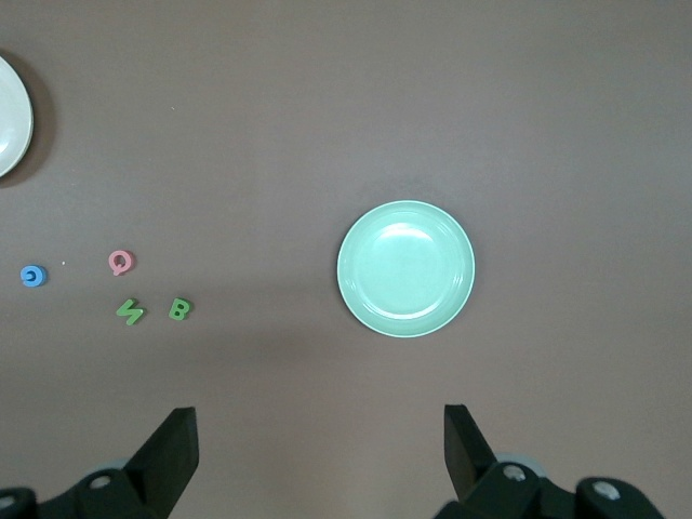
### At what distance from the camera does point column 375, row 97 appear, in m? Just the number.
0.598

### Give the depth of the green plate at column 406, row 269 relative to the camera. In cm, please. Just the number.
61.6

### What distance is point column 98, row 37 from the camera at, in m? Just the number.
0.584

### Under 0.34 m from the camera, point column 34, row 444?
No

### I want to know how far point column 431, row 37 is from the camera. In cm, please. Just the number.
59.1

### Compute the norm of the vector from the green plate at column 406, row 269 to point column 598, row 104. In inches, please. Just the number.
14.5

